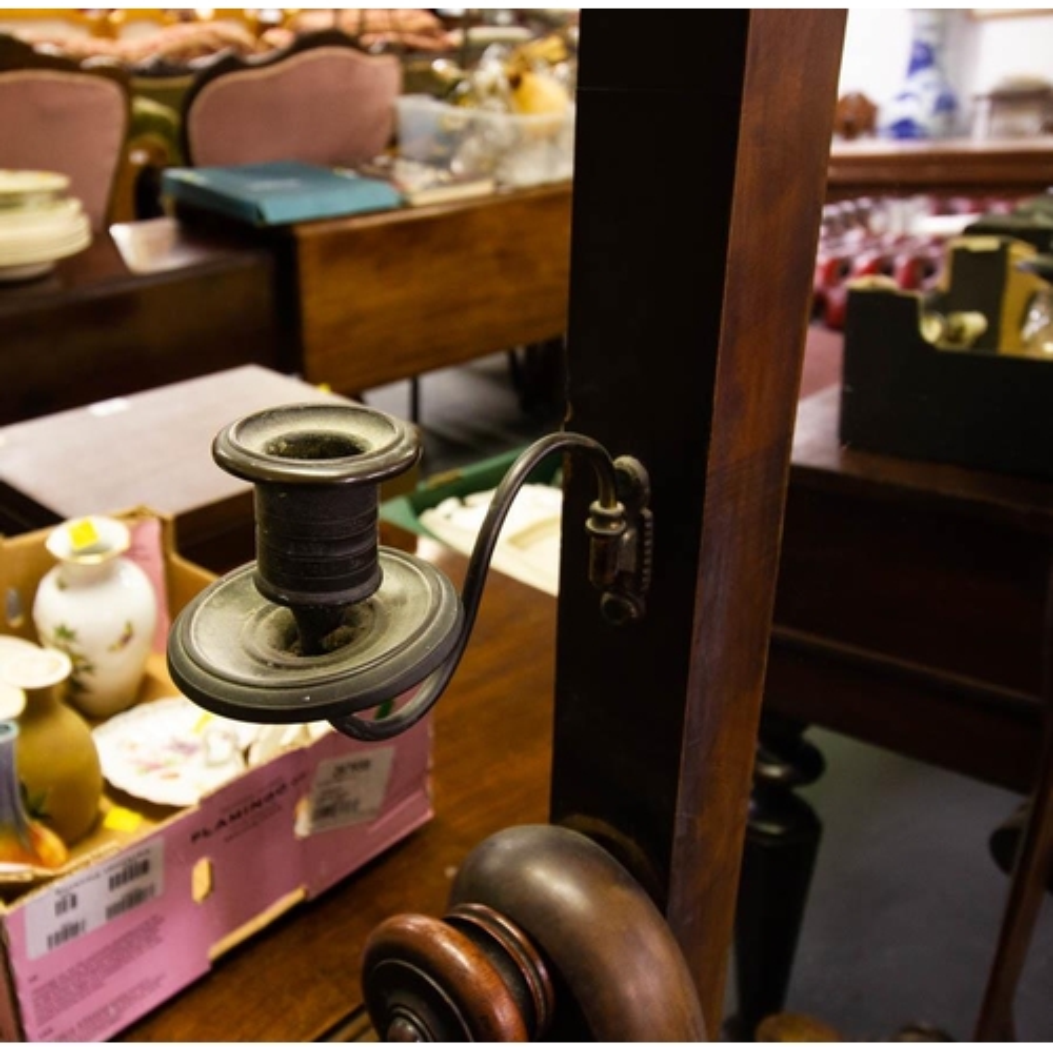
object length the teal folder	1 foot.
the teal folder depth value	8 feet.
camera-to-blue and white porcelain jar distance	14 feet.
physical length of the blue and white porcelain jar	1 foot.
